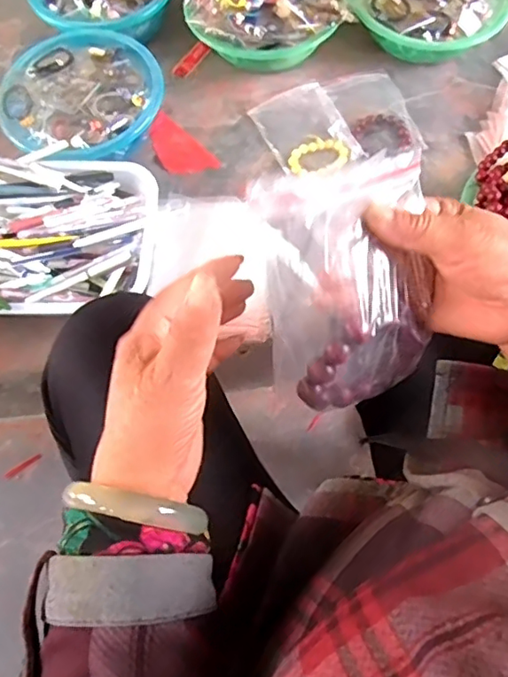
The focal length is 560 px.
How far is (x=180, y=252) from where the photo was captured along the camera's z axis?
709mm

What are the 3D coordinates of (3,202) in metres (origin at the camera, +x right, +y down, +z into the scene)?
(-0.291, -0.158, 0.650)

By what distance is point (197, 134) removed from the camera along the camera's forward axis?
0.829m

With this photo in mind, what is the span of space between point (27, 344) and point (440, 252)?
55.2cm

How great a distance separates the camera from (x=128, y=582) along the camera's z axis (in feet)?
0.831

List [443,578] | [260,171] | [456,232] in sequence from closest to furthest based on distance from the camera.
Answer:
[443,578]
[456,232]
[260,171]

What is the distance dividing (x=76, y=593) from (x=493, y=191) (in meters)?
0.615

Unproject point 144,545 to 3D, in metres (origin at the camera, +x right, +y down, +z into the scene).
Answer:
(-0.051, 0.097, 0.261)

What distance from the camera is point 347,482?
1.151ft

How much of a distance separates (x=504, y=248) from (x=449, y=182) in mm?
559

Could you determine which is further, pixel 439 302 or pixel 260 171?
pixel 260 171

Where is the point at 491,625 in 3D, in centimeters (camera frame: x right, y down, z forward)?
(7.8, 9.4, 18.1)

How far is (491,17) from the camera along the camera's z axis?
2.685 feet

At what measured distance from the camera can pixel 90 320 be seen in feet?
1.390

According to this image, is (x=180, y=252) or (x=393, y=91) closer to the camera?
(x=180, y=252)

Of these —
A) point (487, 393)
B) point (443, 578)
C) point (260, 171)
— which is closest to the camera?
point (443, 578)

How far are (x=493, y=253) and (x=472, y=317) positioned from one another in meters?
0.044

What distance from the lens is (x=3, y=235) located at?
2.090ft

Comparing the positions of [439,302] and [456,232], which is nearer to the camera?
[456,232]

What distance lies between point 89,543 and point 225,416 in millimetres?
215

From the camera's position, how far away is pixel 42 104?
2.477 ft

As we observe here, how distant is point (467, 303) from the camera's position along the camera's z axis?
12.62 inches

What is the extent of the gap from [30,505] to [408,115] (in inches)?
30.89
